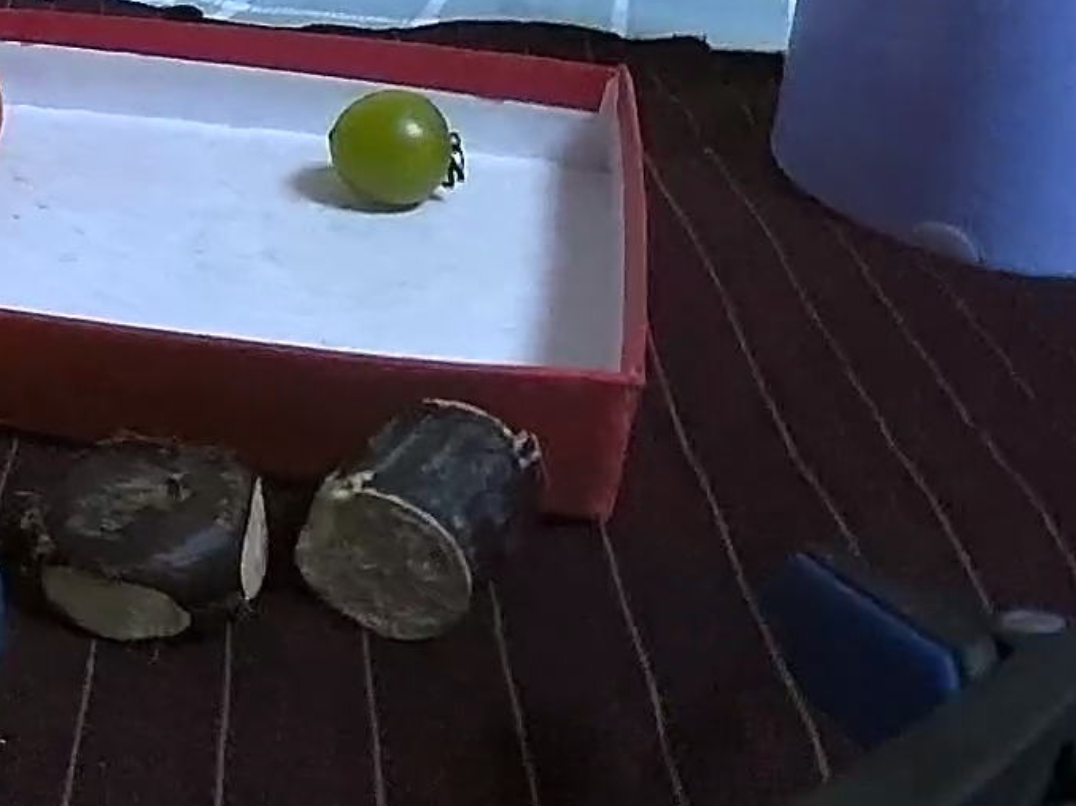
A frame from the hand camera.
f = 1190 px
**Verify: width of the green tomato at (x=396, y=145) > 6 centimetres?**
no

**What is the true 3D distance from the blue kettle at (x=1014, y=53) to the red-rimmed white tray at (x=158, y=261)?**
~26.0 centimetres

